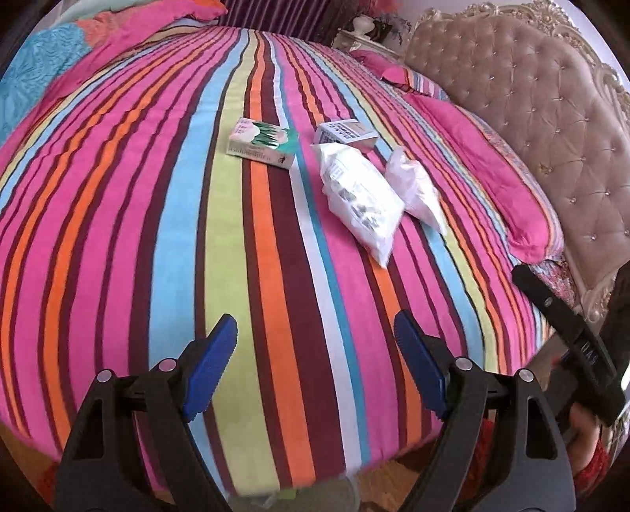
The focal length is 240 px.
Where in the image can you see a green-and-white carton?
[263, 144]

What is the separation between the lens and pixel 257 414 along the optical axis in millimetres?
120

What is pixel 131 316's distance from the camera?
0.386ft

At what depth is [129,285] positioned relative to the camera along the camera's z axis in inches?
4.97

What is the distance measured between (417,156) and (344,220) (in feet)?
0.970

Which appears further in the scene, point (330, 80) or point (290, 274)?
point (330, 80)

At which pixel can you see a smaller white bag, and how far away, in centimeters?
(415, 189), 24.6 centimeters

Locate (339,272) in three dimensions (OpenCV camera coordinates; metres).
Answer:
(0.020, 0.012, 0.193)

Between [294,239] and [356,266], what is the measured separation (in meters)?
0.056

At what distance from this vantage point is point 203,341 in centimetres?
8.7

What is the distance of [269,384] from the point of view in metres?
0.131

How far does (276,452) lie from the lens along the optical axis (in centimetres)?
11.3

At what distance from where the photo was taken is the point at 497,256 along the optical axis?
1.065 feet

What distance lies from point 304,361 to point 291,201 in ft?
0.453

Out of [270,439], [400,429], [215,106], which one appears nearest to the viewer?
[270,439]

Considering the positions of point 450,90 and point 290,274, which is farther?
point 450,90

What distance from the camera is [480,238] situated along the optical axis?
32.7cm

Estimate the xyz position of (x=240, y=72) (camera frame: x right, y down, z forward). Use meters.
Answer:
(-0.142, -0.356, 0.352)

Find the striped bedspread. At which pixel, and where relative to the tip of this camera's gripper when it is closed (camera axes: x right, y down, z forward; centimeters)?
(177,221), offset (-10.5, -6.2, 3.3)

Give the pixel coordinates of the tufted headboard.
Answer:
[532,91]

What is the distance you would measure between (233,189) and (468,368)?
0.683ft

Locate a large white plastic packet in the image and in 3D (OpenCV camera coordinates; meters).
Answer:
(360,201), at (0.037, -0.045, 0.189)
